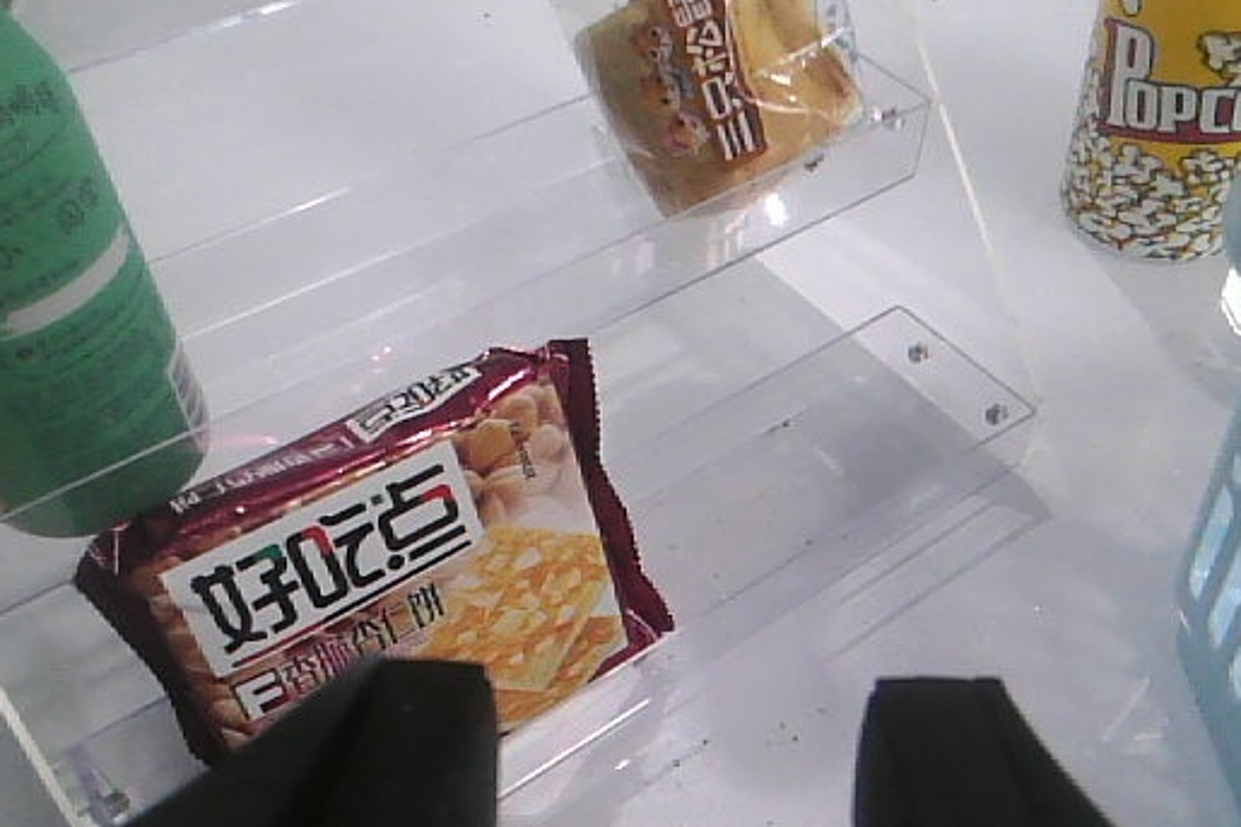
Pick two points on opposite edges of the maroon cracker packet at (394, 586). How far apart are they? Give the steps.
Physical span ≈ 13.4 cm
Endpoints: (169, 694), (608, 485)
Span in the image = sqrt((608 - 169)^2 + (694 - 485)^2) = 486 px
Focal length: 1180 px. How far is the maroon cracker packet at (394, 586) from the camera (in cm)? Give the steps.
Distance from the camera = focal length * physical span / span in the image = 1180 * 13.4 / 486 = 32.5 cm
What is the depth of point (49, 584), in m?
0.321
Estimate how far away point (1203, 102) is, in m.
0.493
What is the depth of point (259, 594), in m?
0.304
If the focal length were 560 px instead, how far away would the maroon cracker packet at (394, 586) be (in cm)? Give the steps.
Distance from the camera = focal length * physical span / span in the image = 560 * 13.4 / 486 = 15.4 cm
